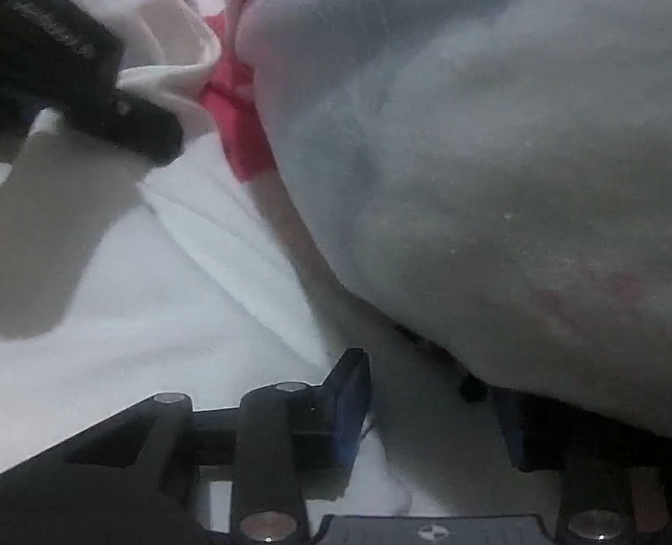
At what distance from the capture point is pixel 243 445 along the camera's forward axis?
8.2cm

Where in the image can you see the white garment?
[136,315]

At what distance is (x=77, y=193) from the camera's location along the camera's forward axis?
6.20 inches

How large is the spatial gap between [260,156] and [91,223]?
0.225 feet

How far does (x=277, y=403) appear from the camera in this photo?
9.5 centimetres

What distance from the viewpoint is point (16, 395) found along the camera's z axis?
0.103 meters

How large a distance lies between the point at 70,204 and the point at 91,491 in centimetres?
10.9

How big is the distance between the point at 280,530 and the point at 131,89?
16.5 centimetres

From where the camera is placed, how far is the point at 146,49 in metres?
0.197

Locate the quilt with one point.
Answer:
[664,52]

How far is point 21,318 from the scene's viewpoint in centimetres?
11.8

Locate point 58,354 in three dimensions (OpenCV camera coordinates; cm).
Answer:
(-6.3, 1.9, 11.5)

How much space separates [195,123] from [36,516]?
0.543 ft

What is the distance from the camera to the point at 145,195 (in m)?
0.166

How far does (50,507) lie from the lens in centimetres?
6.2

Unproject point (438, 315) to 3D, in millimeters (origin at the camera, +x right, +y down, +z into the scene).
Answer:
(18, 8, 100)
